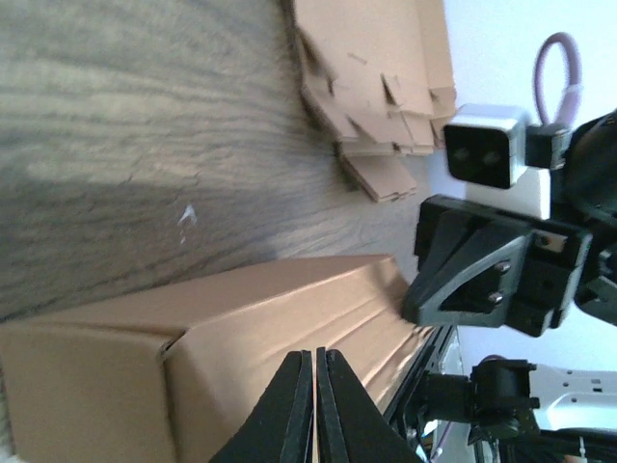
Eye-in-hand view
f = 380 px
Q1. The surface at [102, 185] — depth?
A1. The surface at [102, 185] appears at a camera distance of 17.9 cm.

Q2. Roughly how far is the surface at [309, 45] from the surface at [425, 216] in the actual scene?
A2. The straight-line distance between the surface at [309, 45] and the surface at [425, 216] is 19.6 cm.

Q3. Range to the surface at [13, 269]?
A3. Seen from the camera, the surface at [13, 269] lies at a depth of 14.5 cm.

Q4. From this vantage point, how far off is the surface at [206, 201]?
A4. The surface at [206, 201] appears at a camera distance of 23.6 cm.

